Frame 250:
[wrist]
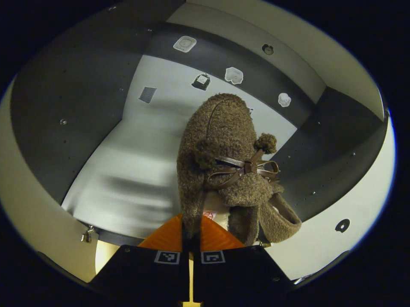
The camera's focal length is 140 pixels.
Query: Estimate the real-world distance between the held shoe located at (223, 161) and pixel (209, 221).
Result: 67mm
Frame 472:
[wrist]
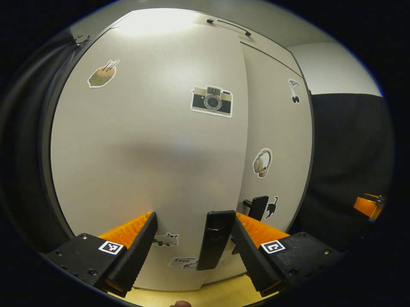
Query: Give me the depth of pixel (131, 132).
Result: 110mm
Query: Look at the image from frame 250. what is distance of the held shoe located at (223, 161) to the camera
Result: 127mm
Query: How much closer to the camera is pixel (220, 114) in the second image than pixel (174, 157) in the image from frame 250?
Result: 157mm
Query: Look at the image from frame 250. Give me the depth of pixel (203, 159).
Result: 123mm
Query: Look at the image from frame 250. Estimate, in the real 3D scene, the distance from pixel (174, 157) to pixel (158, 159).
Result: 41mm
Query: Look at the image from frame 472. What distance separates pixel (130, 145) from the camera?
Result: 110mm
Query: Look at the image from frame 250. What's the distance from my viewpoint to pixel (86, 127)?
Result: 134mm
